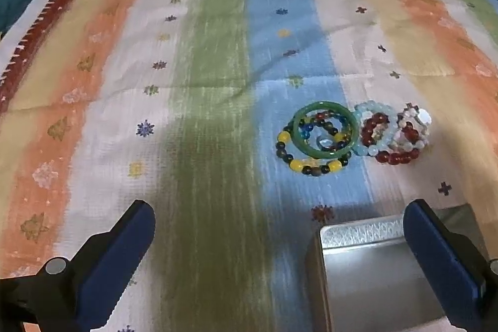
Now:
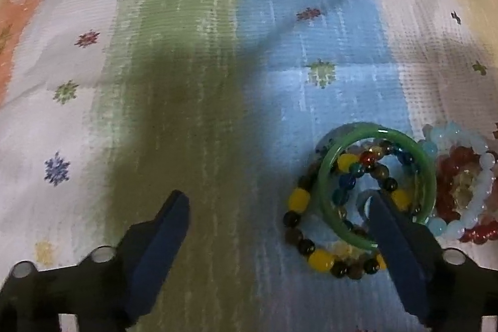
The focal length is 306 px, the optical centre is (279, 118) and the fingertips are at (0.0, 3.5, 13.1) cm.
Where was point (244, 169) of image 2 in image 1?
[254, 125]
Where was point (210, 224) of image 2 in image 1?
[237, 149]
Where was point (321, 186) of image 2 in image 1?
[295, 130]
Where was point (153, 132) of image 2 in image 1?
[205, 110]
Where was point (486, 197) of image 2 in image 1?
[394, 137]
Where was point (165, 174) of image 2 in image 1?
[213, 128]
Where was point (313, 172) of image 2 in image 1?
[291, 124]
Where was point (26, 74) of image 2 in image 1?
[116, 82]
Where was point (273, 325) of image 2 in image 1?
[270, 196]
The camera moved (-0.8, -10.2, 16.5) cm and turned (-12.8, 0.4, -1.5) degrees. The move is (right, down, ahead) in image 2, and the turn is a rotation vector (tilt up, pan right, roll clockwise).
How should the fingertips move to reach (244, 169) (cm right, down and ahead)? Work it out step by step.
In image 1: (254, 125)
Lens distortion: small
Corrected for the turn = (254, 125) rotated by (12.8, -0.4, 1.5) degrees = (252, 55)
Shift in y = 55 - 169 = -114 px
Pixels from centre = 55 - 118 = -63 px
Depth = (focal length * move down - pixels from centre * move ahead) / shift = (306 * (-10.2) - (-63) * 16.5) / (-114) = (-3121.2 - (-1039.5)) / (-114) = -2081.7 / (-114) = 18.3 cm
Right of the camera = (x - centre x) * depth / focal length = (244 - 279) * 18.3 / 306 = -2.1 cm
Down from the camera = (y - centre y) * depth / focal length = (169 - 118) * 18.3 / 306 = 3.1 cm
From the fingertips = (right, down, depth) - fingertips = (-2.1, 3.1, 18.3) - (0.0, 3.5, 13.1) = (-2.1, -0.4, 5.2) cm
Between the fingers? no
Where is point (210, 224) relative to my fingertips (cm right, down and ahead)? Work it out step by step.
In image 1: (237, 149)
Lens distortion: small
Corrected for the turn = (237, 149) rotated by (12.8, -0.4, 1.5) degrees = (235, 79)
Shift in y = 79 - 224 = -145 px
Pixels from centre = 79 - 118 = -39 px
Depth = (focal length * move down - pixels from centre * move ahead) / shift = (306 * (-10.2) - (-39) * 16.5) / (-145) = (-3121.2 - (-643.5)) / (-145) = -2477.7 / (-145) = 17.1 cm
Right of the camera: about -4.1 cm
Down from the camera: about 6.3 cm
From the fingertips = (right, down, depth) - fingertips = (-4.1, 6.3, 17.1) - (0.0, 3.5, 13.1) = (-4.1, 2.8, 4.0) cm
Between the fingers? no
